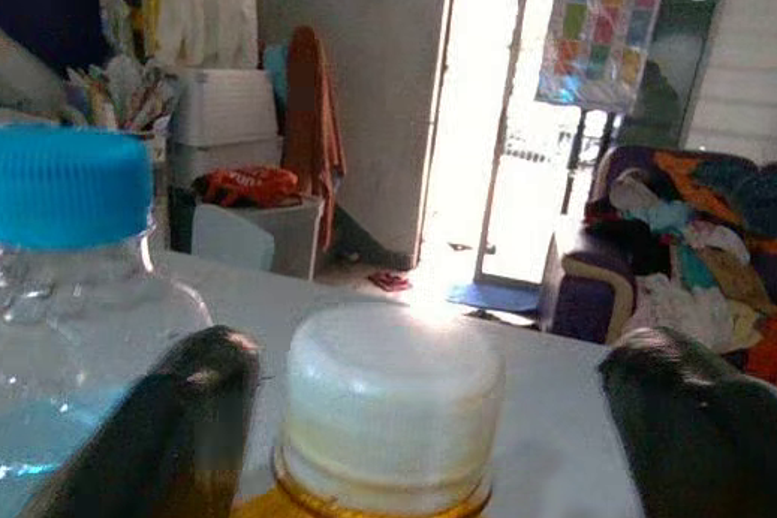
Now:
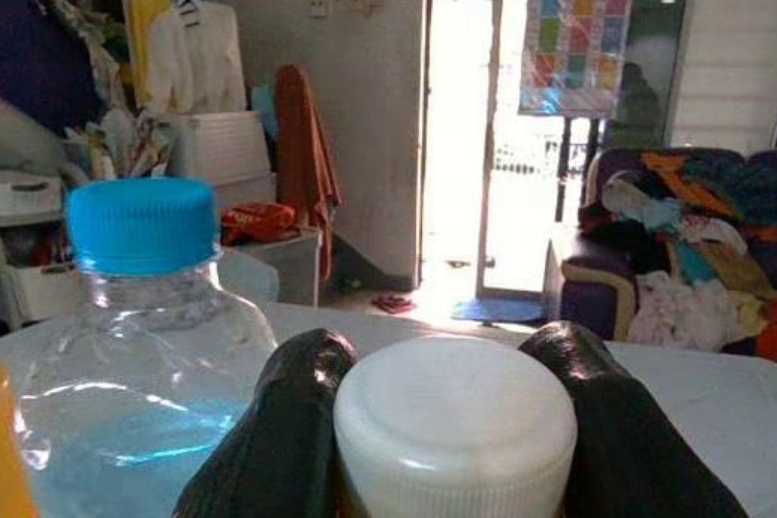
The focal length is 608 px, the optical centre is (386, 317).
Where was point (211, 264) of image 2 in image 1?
[142, 240]
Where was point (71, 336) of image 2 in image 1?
out of view
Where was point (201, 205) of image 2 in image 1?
[126, 170]
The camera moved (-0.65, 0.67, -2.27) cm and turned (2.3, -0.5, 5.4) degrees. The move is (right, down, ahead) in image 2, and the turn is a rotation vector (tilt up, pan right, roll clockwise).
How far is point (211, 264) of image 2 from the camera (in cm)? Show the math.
In image 1: (142, 240)
Lens distortion: small
Corrected for the turn = (142, 240) rotated by (-2.3, 0.5, -5.4) degrees = (144, 288)
Shift in x = 144 - 211 = -67 px
Pixels from centre = 144 - 386 = -242 px
Depth = (focal length * move right - pixels from centre * move ahead) / shift = (608 * (-0.65) - (-242) * (-2.27)) / (-67) = (-395.2 - 549.34) / (-67) = -944.54 / (-67) = 14.1 cm
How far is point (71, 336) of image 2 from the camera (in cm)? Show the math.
In image 1: out of view, so can't triangulate
Depth: about 13.3 cm
